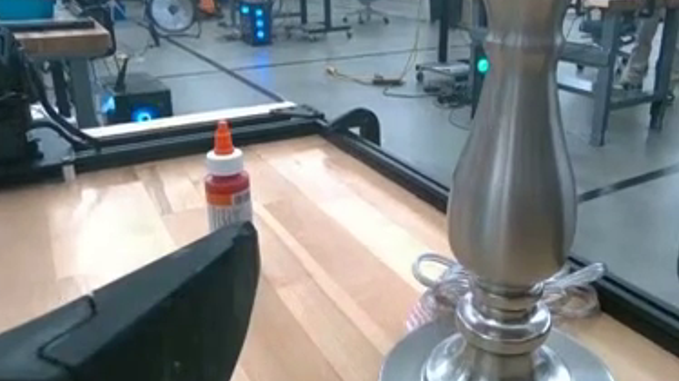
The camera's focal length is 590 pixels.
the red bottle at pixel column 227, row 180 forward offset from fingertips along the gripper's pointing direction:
32.6 centimetres
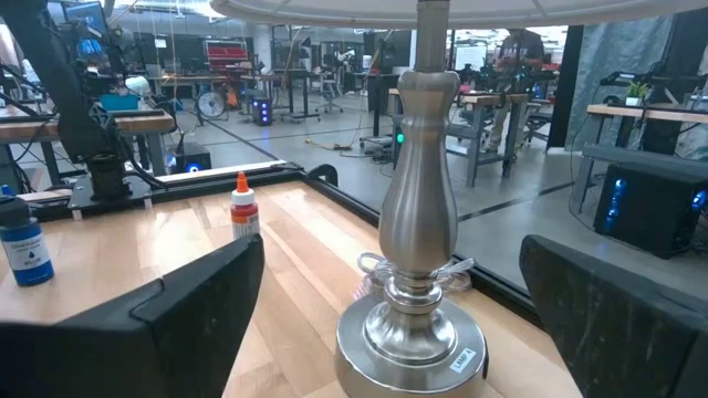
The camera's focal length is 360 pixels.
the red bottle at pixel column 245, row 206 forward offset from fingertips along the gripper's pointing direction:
32.6 centimetres
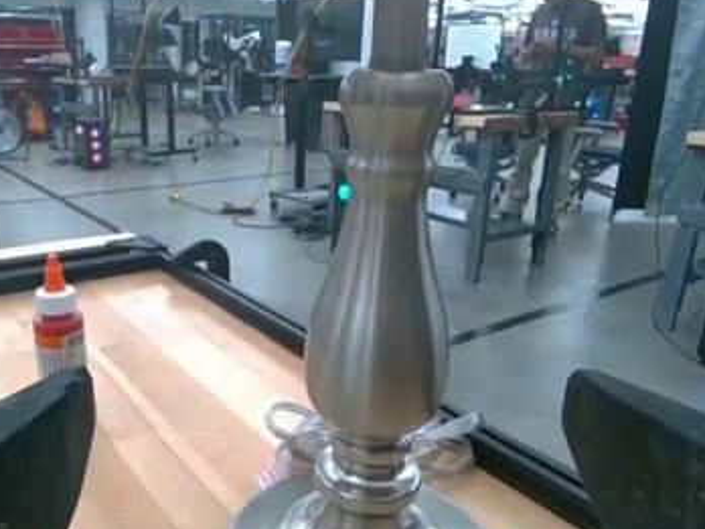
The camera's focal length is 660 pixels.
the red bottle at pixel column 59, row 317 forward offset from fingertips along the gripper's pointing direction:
32.6 centimetres
